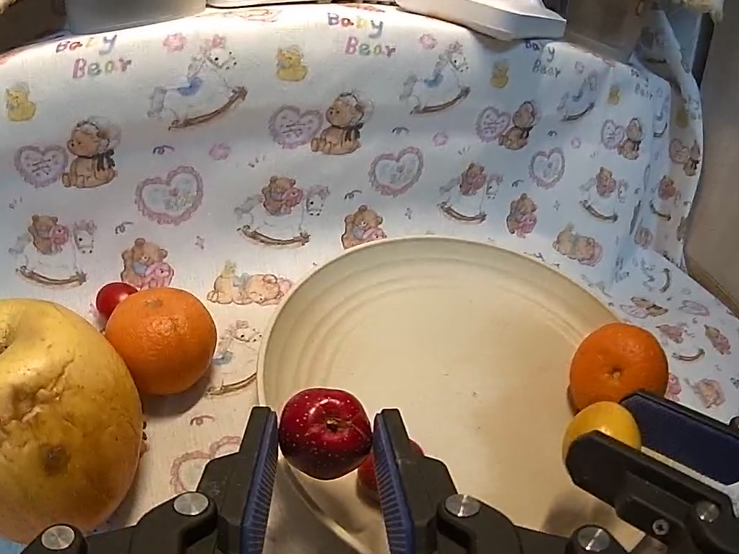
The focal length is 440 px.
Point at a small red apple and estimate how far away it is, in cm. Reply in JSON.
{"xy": [323, 428], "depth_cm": 11.6}
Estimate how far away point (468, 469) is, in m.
0.166
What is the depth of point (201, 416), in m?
0.185
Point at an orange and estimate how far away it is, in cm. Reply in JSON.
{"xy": [163, 334], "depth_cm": 17.2}
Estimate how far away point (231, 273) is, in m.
0.250
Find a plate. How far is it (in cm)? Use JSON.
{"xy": [456, 334], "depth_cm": 21.8}
